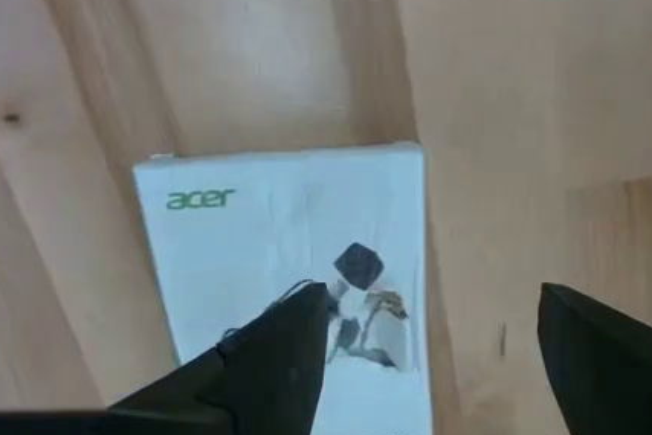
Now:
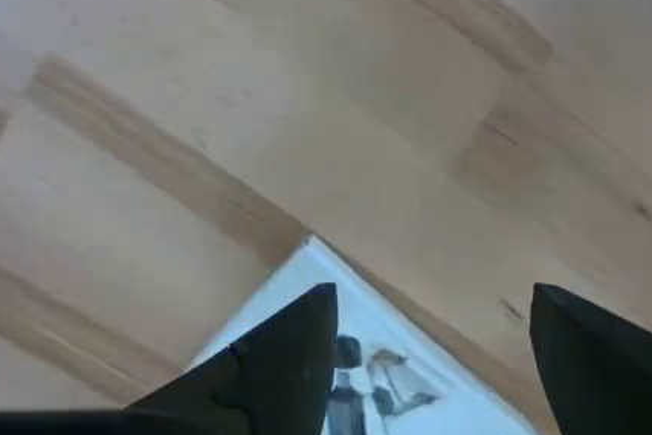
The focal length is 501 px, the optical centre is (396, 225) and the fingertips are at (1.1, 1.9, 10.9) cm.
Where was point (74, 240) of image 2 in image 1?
out of view
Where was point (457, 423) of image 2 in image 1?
[386, 399]
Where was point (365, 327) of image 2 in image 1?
[397, 262]
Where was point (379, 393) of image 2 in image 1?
[352, 324]
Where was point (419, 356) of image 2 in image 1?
[417, 324]
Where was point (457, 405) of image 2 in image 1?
[402, 384]
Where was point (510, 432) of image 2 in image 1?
out of view
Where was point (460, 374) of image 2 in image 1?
[425, 361]
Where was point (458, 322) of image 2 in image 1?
[453, 319]
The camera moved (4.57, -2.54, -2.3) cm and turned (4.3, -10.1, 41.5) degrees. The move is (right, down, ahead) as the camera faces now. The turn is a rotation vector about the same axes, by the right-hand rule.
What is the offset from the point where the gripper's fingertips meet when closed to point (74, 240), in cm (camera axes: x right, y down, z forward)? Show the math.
In image 1: out of view, so can't triangulate
Depth by eye ≈ 16.9 cm
Right of the camera = (x - centre x) * depth / focal length = (74 - 396) * 16.9 / 501 = -10.9 cm
Down from the camera = (y - centre y) * depth / focal length = (240 - 225) * 16.9 / 501 = 0.5 cm
Offset = (right, down, depth) - fingertips = (-10.9, 0.5, 16.9) - (1.1, 1.9, 10.9) = (-12.0, -1.4, 6.0) cm
Between the fingers? no
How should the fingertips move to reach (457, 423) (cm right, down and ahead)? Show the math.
In image 1: (386, 399)
Lens distortion: small
With the camera's turn undone = (386, 399) rotated by (-4.3, 10.1, -41.5) degrees = (608, 374)
Disparity in x = 608 - 457 = 151 px
Pixels from centre = 608 - 396 = 212 px
Depth = (focal length * move right - pixels from centre * move ahead) / disparity = (501 * 4.57 - 212 * (-2.3)) / 151 = (2289.57 - (-487.6)) / 151 = 2777.17 / 151 = 18.4 cm
Right of the camera = (x - centre x) * depth / focal length = (457 - 396) * 18.4 / 501 = 2.2 cm
Down from the camera = (y - centre y) * depth / focal length = (423 - 225) * 18.4 / 501 = 7.3 cm
Offset = (right, down, depth) - fingertips = (2.2, 7.3, 18.4) - (1.1, 1.9, 10.9) = (1.1, 5.4, 7.5) cm
Between the fingers? no
